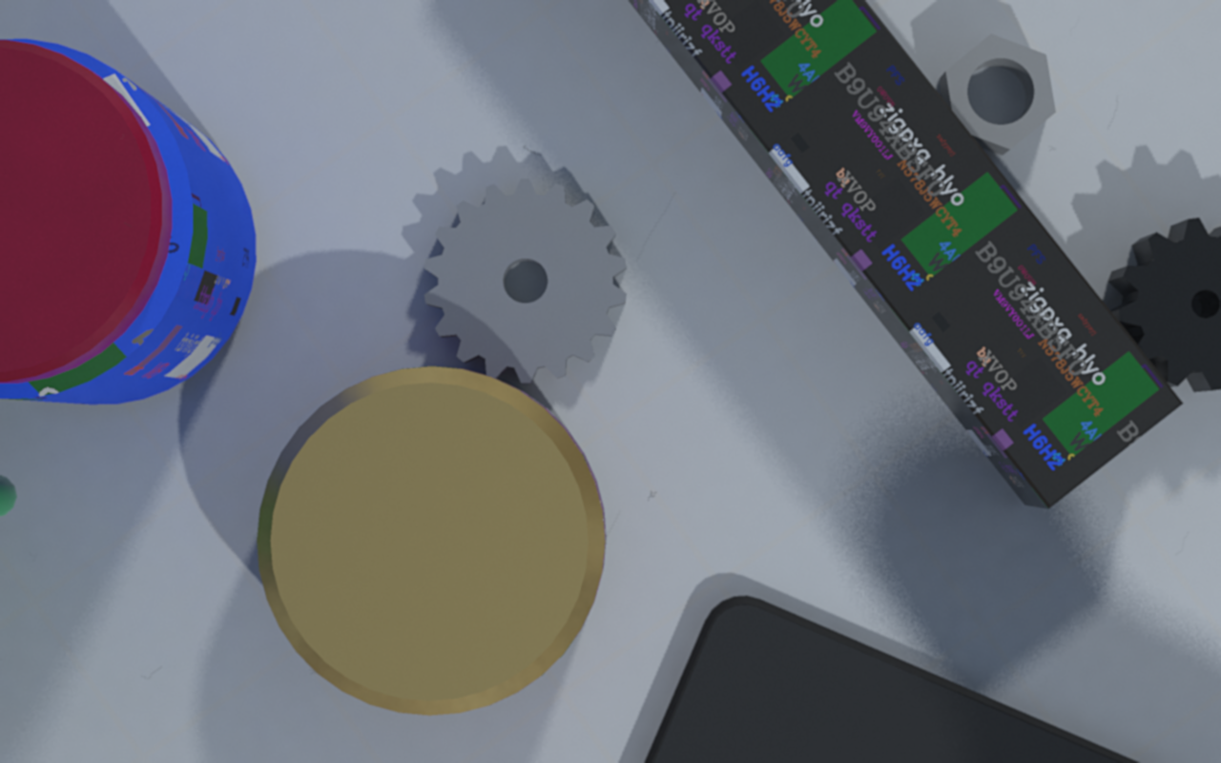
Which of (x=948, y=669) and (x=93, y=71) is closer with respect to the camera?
(x=93, y=71)

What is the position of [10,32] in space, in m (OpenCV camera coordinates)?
(-0.155, -0.090, 0.626)

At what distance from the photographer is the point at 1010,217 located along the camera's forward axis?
586 mm

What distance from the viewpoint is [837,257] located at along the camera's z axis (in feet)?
1.998

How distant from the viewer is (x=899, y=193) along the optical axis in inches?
23.07

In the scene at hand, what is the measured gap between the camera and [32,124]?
0.509 m

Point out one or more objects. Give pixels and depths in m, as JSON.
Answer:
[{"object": "gear", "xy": [507, 245], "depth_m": 0.614}]

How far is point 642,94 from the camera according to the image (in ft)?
2.048

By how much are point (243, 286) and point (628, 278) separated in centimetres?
9.8

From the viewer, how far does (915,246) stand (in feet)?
1.921

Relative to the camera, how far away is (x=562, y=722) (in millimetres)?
621

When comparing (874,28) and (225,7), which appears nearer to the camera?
(874,28)

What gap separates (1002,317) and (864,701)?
0.343 ft

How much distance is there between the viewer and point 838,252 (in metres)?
0.599

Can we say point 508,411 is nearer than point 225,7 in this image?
Yes

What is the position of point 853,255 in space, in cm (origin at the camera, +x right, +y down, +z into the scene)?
(5.9, -3.1, 58.6)

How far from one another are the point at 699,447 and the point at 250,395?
116 mm

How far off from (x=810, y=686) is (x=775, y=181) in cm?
12.8
